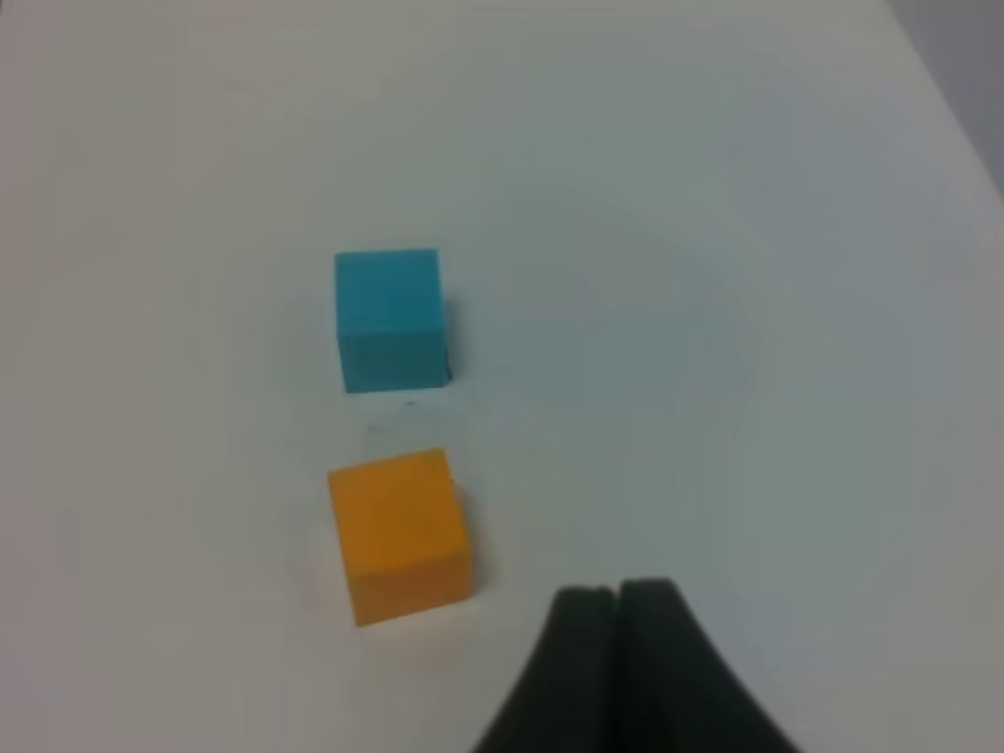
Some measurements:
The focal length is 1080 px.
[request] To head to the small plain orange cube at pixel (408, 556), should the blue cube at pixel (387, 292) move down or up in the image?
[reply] Down.
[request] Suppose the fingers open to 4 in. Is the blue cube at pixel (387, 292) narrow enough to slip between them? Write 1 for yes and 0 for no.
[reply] 1
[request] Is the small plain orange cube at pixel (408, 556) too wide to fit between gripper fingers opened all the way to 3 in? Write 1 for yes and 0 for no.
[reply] 0
